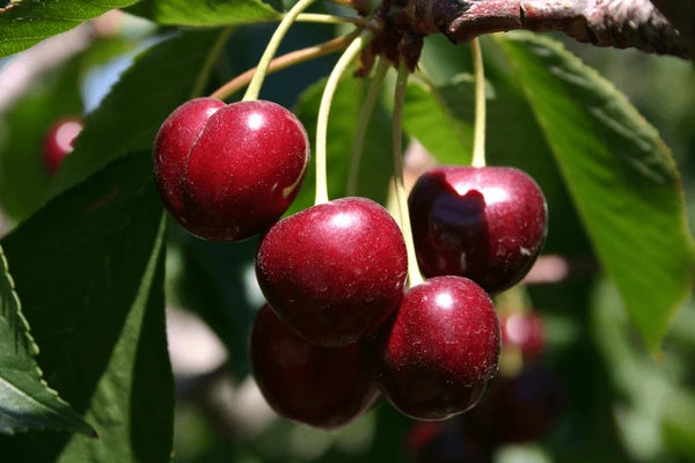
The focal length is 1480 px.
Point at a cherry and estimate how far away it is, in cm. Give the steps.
Position in the image: (229, 166)
Endpoints: (158, 184), (308, 146)
Size in pixels = √((308 - 158)² + (184 - 146)²) = 155 px
Real size ≈ 2.5 cm
Distance = focal length × real size / size in pixels = 1480 × 2.5 / 155 = 23.9 cm
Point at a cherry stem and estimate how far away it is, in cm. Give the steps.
Position in the image: (400, 174)
Endpoints: (400, 63), (411, 285)
Size in pixels = √((411 - 400)² + (285 - 63)²) = 222 px
Real size ≈ 3.8 cm
Distance = focal length × real size / size in pixels = 1480 × 3.8 / 222 = 25.3 cm
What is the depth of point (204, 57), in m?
0.319
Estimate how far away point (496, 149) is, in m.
0.342
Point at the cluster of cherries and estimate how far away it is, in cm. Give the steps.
Position in the image: (352, 265)
Endpoints: (154, 144), (498, 355)
Size in pixels = √((498 - 154)² + (355 - 144)²) = 404 px
Real size ≈ 6.6 cm
Distance = focal length × real size / size in pixels = 1480 × 6.6 / 404 = 24.2 cm
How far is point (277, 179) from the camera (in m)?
0.239
